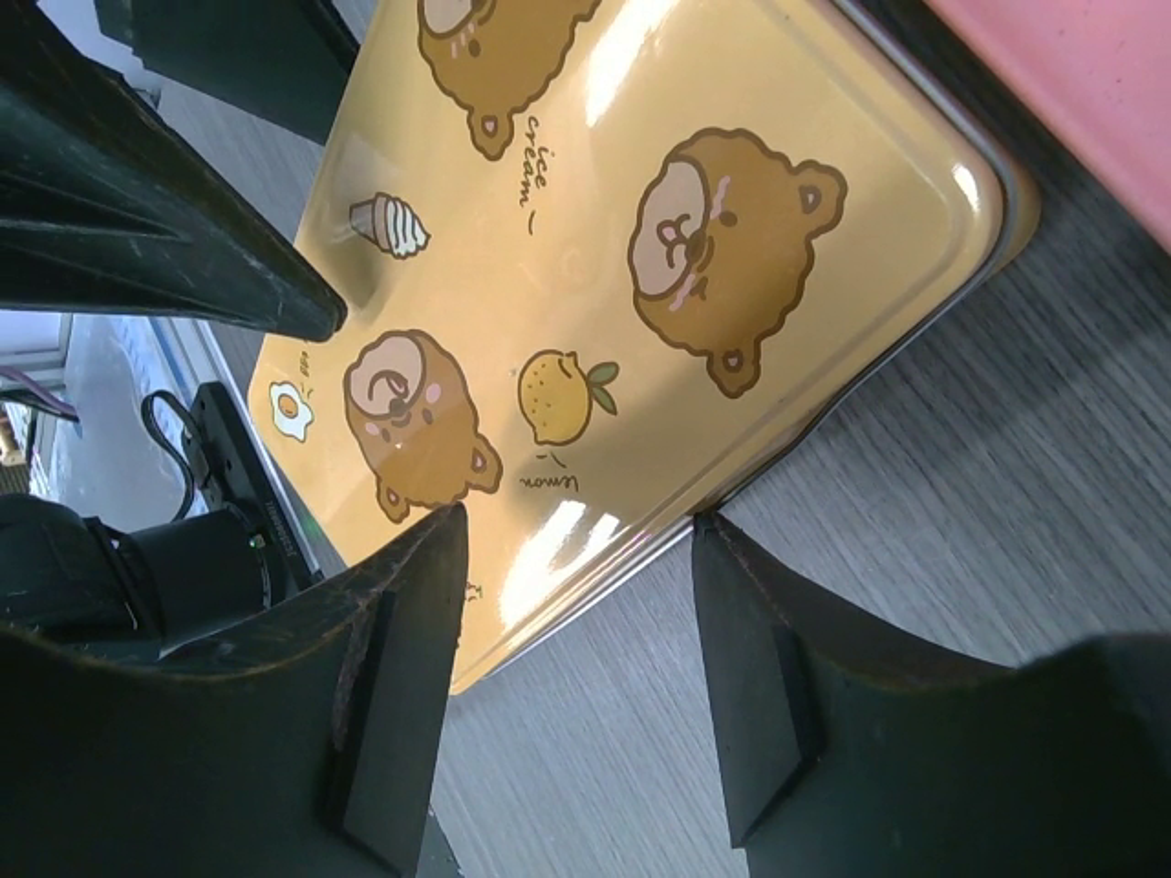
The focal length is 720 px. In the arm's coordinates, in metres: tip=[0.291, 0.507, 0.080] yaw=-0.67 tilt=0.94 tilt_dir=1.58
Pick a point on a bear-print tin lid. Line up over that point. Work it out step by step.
Bear-print tin lid: pixel (619, 233)
Spot straight below the gripper: (580, 522)
Offset right in the image ≈ 0.015 m
Offset up in the image ≈ 0.058 m
Image right, in the arm's axes = (cos(yaw), sin(yaw)) = (cos(-0.67), sin(-0.67)) = (0.784, -0.621)
Image up, in the arm's axes = (-sin(yaw), cos(yaw)) = (0.621, 0.784)
Move = offset right × image right + offset up × image up = 0.015 × (0.784, -0.621) + 0.058 × (0.621, 0.784) = (0.048, 0.036) m
Target = tip + move = (0.291, 0.507) + (0.048, 0.036) = (0.339, 0.543) m
Length of the move = √(0.048² + 0.036²) = 0.060 m
Already lined up (within 0.02 m)? 0.060 ≥ 0.02, so no
